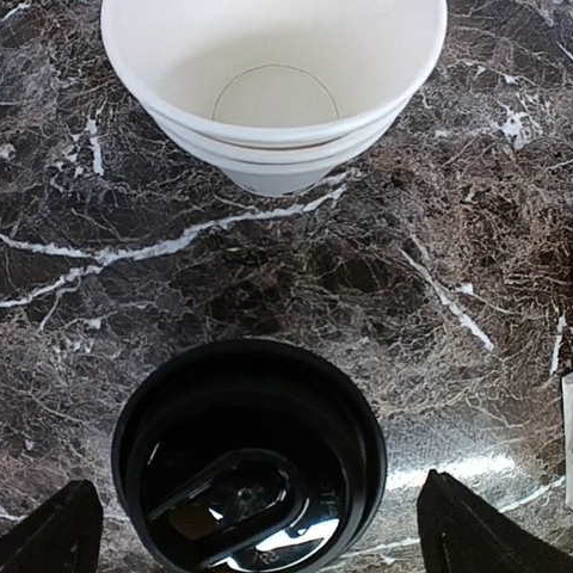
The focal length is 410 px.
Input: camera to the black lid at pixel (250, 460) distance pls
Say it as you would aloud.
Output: Eleven centimetres
